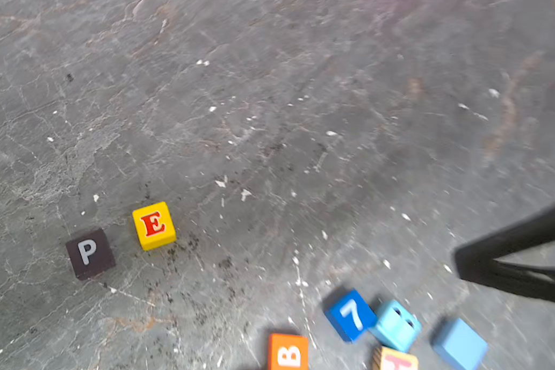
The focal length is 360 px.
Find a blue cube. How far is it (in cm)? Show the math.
Location: (458, 343)
Edges: (447, 362), (475, 332)
Apparent size = sqrt((475 - 447)**2 + (362 - 332)**2) = 41 px
True size ~ 3.5 cm
Depth = focal length * true size / apparent size = 360 * 3.5 / 41 = 30.7 cm
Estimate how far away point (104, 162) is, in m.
0.326
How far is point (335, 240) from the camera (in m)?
0.330
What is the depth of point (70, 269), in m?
0.294
